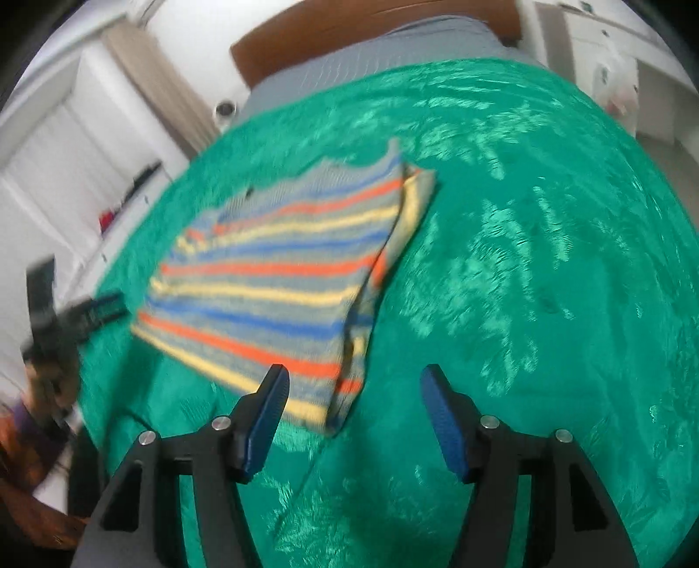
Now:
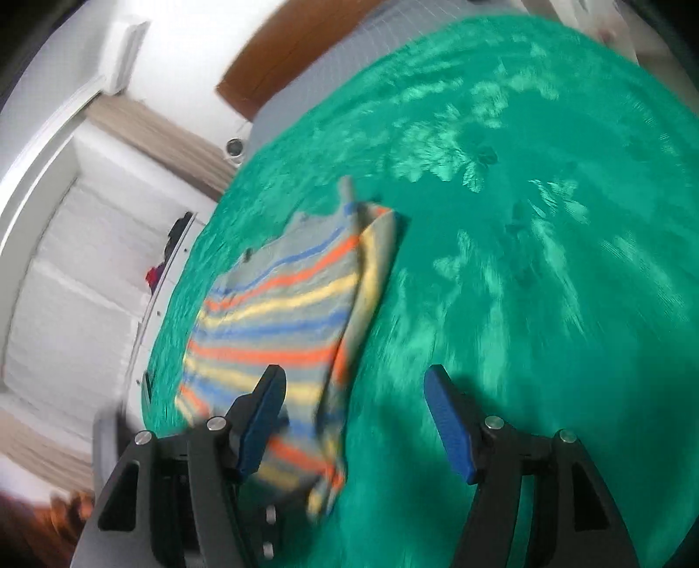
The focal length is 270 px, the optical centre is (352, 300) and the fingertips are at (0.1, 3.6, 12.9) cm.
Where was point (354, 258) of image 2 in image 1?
[396, 196]
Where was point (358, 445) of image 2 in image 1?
[389, 347]
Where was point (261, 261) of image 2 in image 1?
[271, 196]
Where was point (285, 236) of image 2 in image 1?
[305, 177]
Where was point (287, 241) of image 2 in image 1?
[310, 181]
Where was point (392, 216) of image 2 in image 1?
[433, 175]
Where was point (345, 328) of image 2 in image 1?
[384, 245]
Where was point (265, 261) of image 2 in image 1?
[277, 196]
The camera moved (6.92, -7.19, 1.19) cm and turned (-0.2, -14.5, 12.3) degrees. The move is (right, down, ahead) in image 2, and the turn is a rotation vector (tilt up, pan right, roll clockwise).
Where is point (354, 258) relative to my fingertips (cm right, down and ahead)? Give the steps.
Match in image 1: (396, 196)
Lens distortion: small
Corrected for the turn = (396, 196) rotated by (0.2, 14.5, -12.3) degrees = (444, 173)
Shift in x = 444 - 354 = 90 px
Pixels from centre = 444 - 352 = 92 px
Depth = (focal length * move right - pixels from centre * move ahead) / shift = (270 * 6.92 - 92 * 1.19) / 90 = (1868.4 - 109.48) / 90 = 1758.92 / 90 = 19.5 cm
Right of the camera = (x - centre x) * depth / focal length = (354 - 352) * 19.5 / 270 = 0.1 cm
Down from the camera = (y - centre y) * depth / focal length = (258 - 300) * 19.5 / 270 = -3.0 cm
From the fingertips = (right, down, depth) - fingertips = (0.1, -3.0, 19.5) - (0.1, 3.6, 12.9) = (0.0, -6.6, 6.6) cm
Between the fingers? no
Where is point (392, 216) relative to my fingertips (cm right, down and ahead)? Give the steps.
Match in image 1: (433, 175)
Lens distortion: large, but it mostly cancels out here
Corrected for the turn = (433, 175) rotated by (0.2, 14.5, -12.3) degrees = (482, 137)
Shift in x = 482 - 392 = 90 px
Pixels from centre = 482 - 352 = 130 px
Depth = (focal length * move right - pixels from centre * move ahead) / shift = (270 * 6.92 - 130 * 1.19) / 90 = (1868.4 - 154.7) / 90 = 1713.7 / 90 = 19.0 cm
Right of the camera ~ 2.9 cm
Down from the camera ~ -6.1 cm
From the fingertips = (right, down, depth) - fingertips = (2.9, -6.1, 19.0) - (0.1, 3.6, 12.9) = (2.8, -9.7, 6.1) cm
Between the fingers? no
